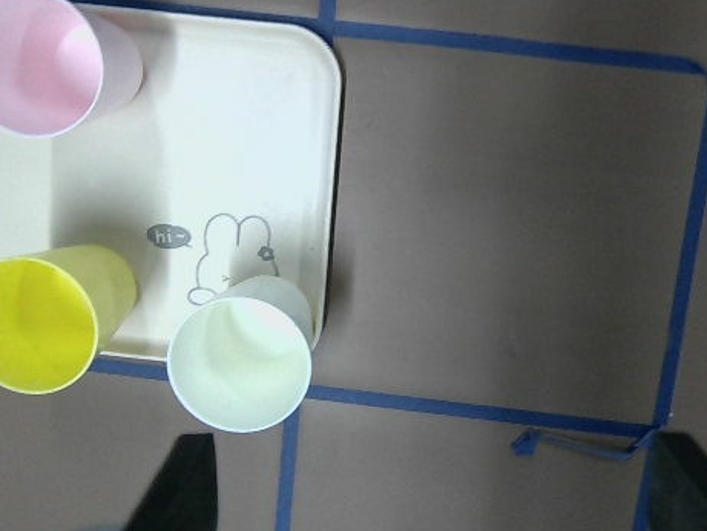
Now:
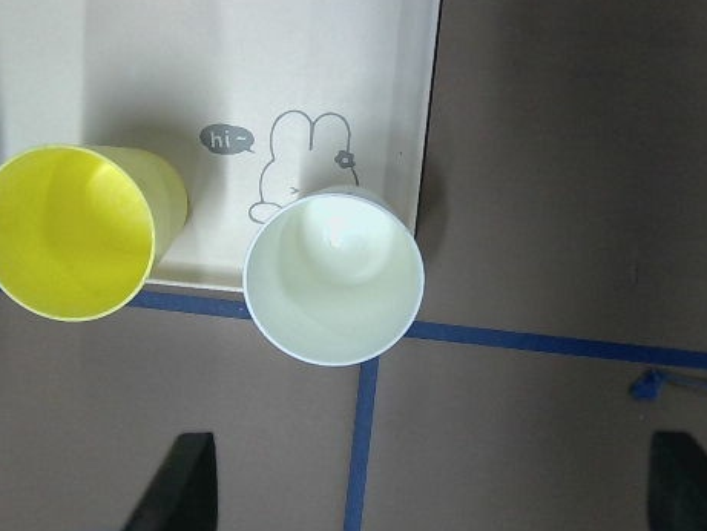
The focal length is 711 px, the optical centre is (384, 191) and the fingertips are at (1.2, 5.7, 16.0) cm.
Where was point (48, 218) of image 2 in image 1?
[17, 310]
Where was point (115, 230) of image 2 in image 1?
[71, 318]
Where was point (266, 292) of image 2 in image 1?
[190, 370]
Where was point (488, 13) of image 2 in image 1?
[380, 137]
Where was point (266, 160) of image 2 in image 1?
[201, 253]
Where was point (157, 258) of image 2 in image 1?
[106, 338]
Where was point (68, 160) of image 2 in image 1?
[32, 266]
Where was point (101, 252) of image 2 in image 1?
[60, 336]
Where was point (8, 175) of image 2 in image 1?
out of view
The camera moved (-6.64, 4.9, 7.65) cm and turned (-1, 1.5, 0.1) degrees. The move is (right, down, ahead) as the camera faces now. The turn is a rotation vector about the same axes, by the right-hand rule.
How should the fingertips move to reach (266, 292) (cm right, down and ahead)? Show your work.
Same point in image 1: (190, 370)
Lens distortion: small
With the camera's turn undone = (190, 370) rotated by (1, -1.5, -0.1) degrees = (171, 359)
Parallax in x = 171 − 266 = -95 px
Pixels from centre = 171 − 384 = -213 px
Depth = (focal length × move right − pixels from centre × move ahead) / parallax = (711 × (-6.64) − (-213) × 7.65) / (-95) = (-4721.04 − (-1629.45)) / (-95) = -3091.59 / (-95) = 32.5 cm
Right of the camera = (x − centre x) × depth / focal length = (266 − 384) × 32.5 / 711 = -5.4 cm
Down from the camera = (y − centre y) × depth / focal length = (292 − 191) × 32.5 / 711 = 4.6 cm
From the fingertips = (right, down, depth) − fingertips = (-5.4, 4.6, 32.5) − (1.2, 5.7, 16.0) = (-6.6, -1.1, 16.5) cm
Would the fingertips close on that exact spot? no
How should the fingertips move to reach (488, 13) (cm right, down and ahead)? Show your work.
Same point in image 1: (380, 137)
Lens distortion: small
With the camera's turn undone = (380, 137) rotated by (1, -1.5, -0.1) degrees = (361, 124)
Parallax in x = 361 − 488 = -127 px
Pixels from centre = 361 − 384 = -23 px
Depth = (focal length × move right − pixels from centre × move ahead) / parallax = (711 × (-6.64) − (-23) × 7.65) / (-127) = (-4721.04 − (-175.95)) / (-127) = -4545.09 / (-127) = 35.8 cm
Right of the camera = (x − centre x) × depth / focal length = (488 − 384) × 35.8 / 711 = 5.2 cm
Down from the camera = (y − centre y) × depth / focal length = (13 − 191) × 35.8 / 711 = -9.0 cm
From the fingertips = (right, down, depth) − fingertips = (5.2, -9.0, 35.8) − (1.2, 5.7, 16.0) = (4.0, -14.7, 19.8) cm
Would the fingertips close on that exact spot? no
